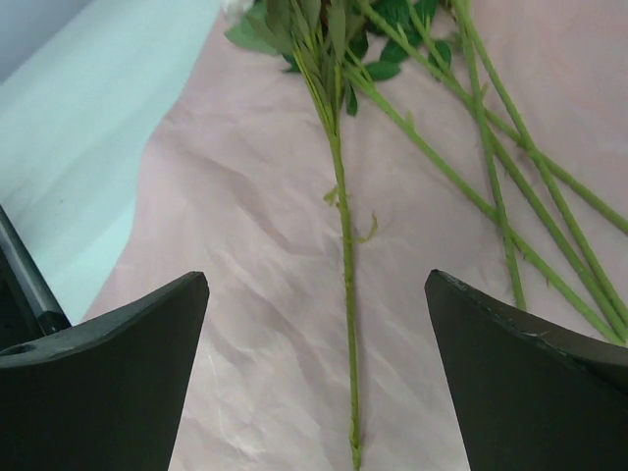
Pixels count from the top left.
In the photo, the stem at [356, 78] appears, relative to the paper at [236, 174], more to the right.
Sliding the stem at [356, 78] over to the paper at [236, 174] would move it in the image in this vertical direction: down.
